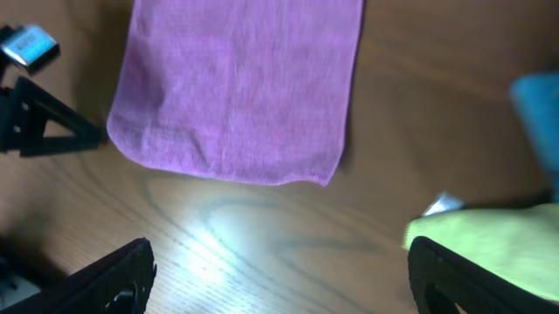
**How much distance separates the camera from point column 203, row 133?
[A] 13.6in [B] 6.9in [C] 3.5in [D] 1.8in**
A

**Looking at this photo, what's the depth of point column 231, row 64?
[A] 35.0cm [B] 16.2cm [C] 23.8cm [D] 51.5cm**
A

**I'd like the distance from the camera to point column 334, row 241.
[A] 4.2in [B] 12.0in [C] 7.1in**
B

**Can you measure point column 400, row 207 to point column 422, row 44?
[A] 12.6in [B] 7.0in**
B

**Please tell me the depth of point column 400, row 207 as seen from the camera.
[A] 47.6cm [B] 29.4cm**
B

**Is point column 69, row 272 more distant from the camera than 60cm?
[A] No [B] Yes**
A

